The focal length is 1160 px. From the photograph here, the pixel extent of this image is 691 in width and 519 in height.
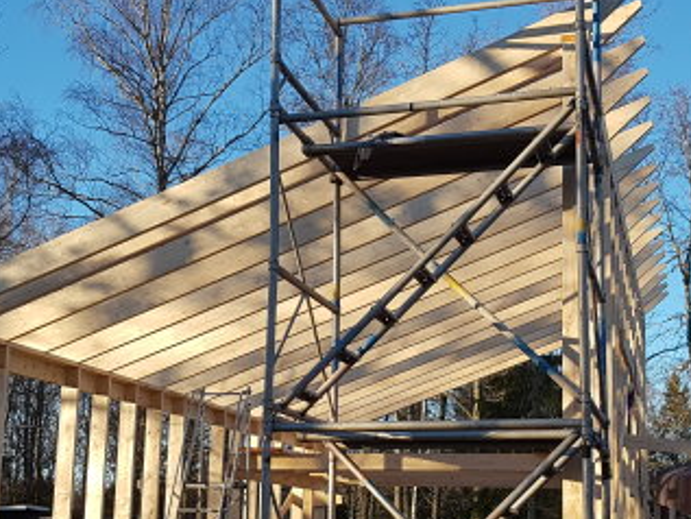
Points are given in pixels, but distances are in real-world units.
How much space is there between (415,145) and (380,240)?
2.13 meters

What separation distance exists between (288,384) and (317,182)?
547cm

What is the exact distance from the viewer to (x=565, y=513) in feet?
26.8

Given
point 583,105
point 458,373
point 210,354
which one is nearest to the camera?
point 583,105

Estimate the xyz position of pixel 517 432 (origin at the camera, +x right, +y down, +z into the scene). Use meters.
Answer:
(1.05, 1.05, 6.99)

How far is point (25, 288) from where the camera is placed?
8941 mm

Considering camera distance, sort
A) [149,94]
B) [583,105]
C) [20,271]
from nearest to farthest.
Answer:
[583,105] → [20,271] → [149,94]

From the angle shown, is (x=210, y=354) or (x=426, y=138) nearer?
(x=426, y=138)

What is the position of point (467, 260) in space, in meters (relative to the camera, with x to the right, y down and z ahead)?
(1.17, 0.02, 11.19)

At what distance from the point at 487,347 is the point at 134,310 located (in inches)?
250

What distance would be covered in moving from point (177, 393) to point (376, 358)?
7.75 feet

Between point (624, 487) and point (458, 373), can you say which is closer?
point (624, 487)

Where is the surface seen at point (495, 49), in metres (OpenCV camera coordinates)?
(1.01, -1.41, 7.96)

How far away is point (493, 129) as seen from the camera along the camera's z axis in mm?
8059

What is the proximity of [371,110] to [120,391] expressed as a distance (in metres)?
5.63

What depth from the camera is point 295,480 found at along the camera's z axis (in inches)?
471

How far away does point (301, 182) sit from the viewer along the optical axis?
8591 millimetres

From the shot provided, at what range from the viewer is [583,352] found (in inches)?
283

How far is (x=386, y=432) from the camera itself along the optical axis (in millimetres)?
7348

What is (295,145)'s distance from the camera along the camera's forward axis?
27.8ft

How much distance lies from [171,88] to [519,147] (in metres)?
14.4

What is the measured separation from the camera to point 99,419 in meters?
11.7

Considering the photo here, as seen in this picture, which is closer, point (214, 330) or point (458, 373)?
point (214, 330)
